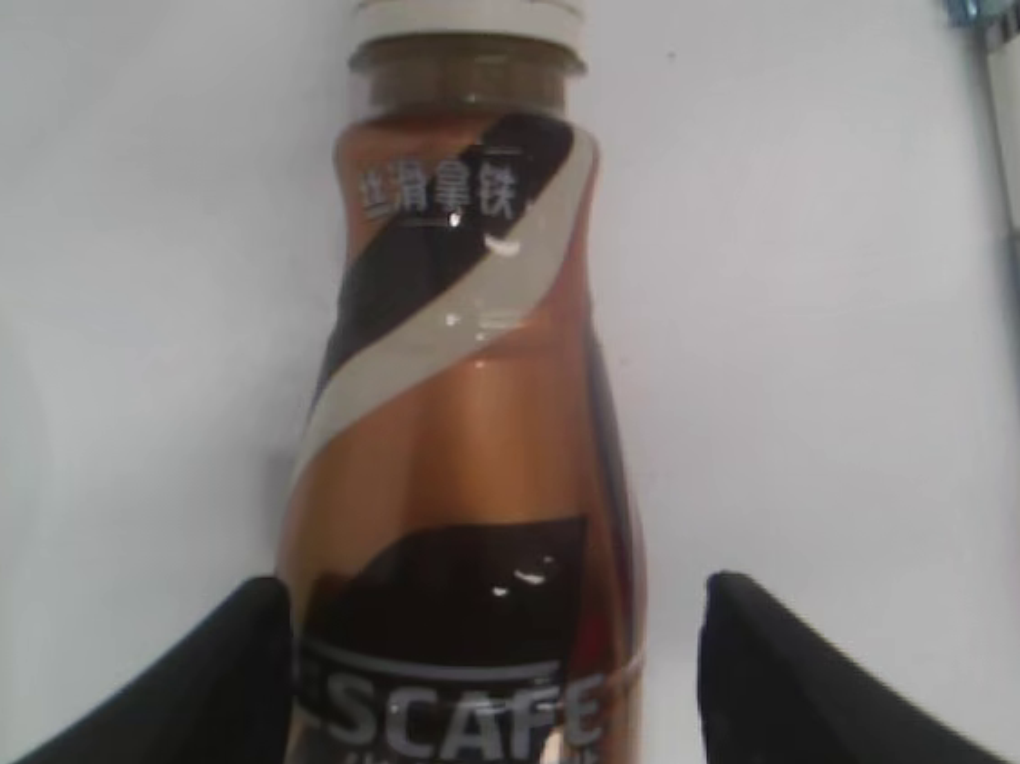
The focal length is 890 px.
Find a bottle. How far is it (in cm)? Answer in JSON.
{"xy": [462, 569], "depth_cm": 11.4}
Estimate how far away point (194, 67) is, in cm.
15.3
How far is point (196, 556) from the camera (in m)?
0.172
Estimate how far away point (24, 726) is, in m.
0.181
